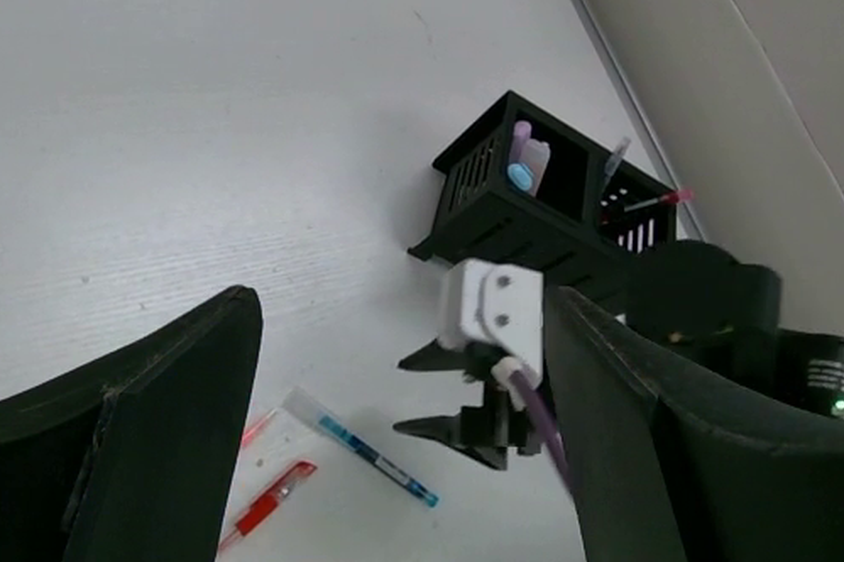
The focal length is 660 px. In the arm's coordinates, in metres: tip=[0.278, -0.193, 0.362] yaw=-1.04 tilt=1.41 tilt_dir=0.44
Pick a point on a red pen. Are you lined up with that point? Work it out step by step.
Red pen: pixel (298, 471)
Where the gripper would land if it went straight down: (157, 484)
Gap right in the picture ≈ 0.091 m
Gap up in the picture ≈ 0.014 m
Picture right, in the arm's axes = (cos(yaw), sin(yaw)) = (cos(-1.04), sin(-1.04)) = (0.506, -0.862)
Picture up, in the arm's axes = (-sin(yaw), cos(yaw)) = (0.862, 0.506)
Move = gap right × picture right + gap up × picture up = 0.091 × (0.506, -0.862) + 0.014 × (0.862, 0.506) = (0.058, -0.071) m
Goal = tip + move = (0.278, -0.193) + (0.058, -0.071) = (0.336, -0.264) m
Length of the move = √(0.058² + (-0.071)²) = 0.092 m
Lined up (within 0.02 m)? 0.092 ≥ 0.02, so no
